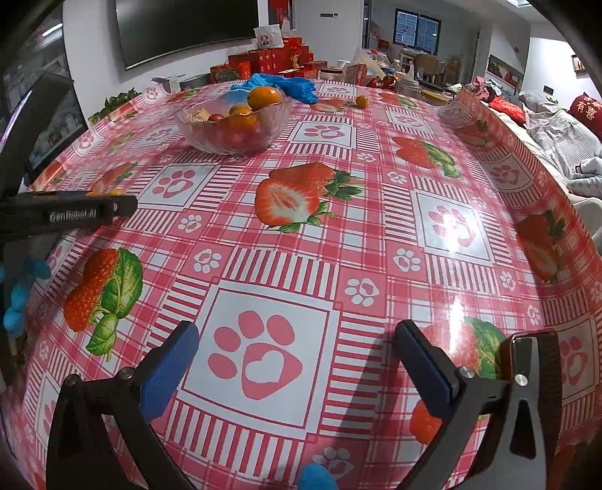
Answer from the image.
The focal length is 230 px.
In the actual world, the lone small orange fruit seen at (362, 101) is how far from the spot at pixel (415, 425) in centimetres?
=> 40.0 cm
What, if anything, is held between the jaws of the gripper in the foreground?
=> Nothing is held.
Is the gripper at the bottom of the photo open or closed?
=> The gripper is open.
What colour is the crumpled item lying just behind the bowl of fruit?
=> The crumpled item is blue.
